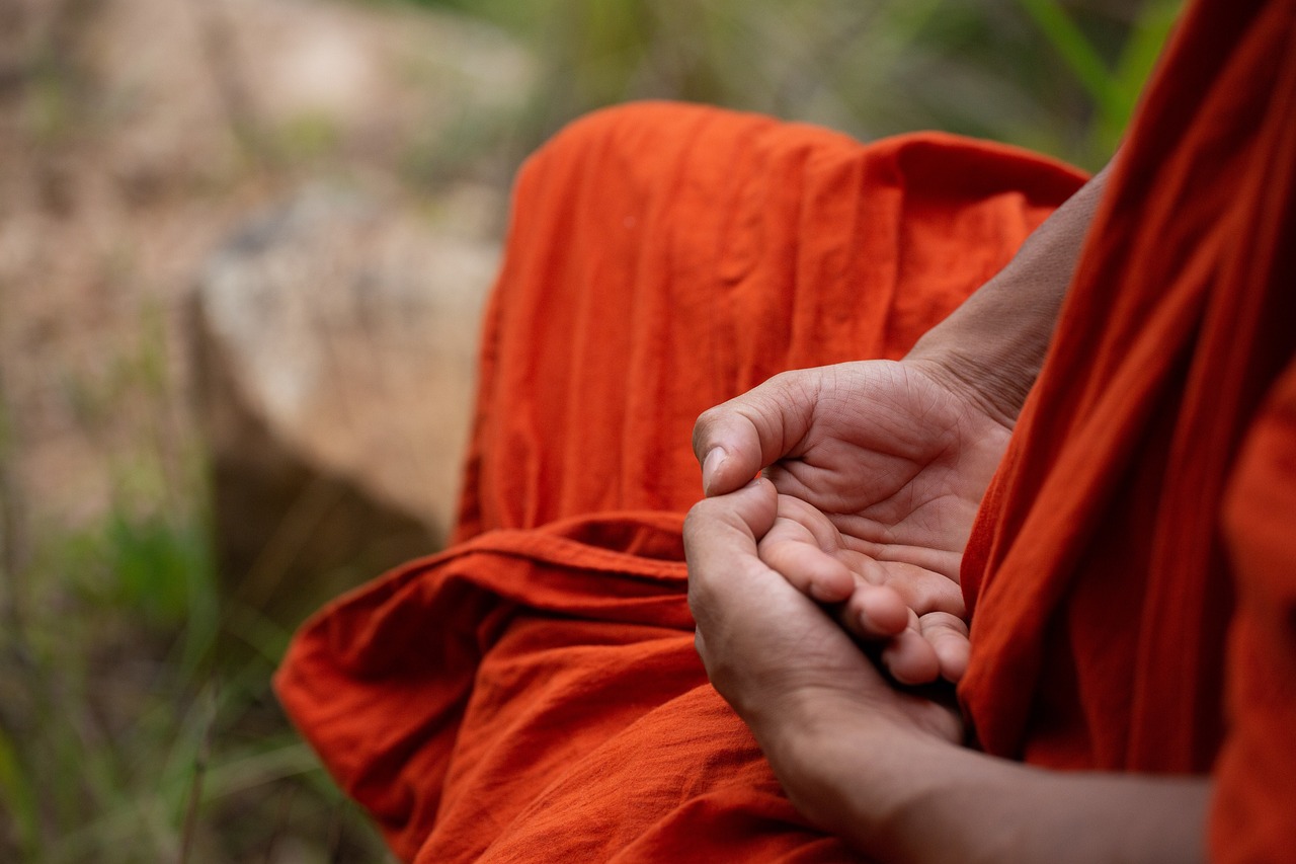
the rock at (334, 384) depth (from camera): 1.09m
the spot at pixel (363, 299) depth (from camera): 1.12m
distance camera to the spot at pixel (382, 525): 1.07m
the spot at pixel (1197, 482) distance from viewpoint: 0.43m
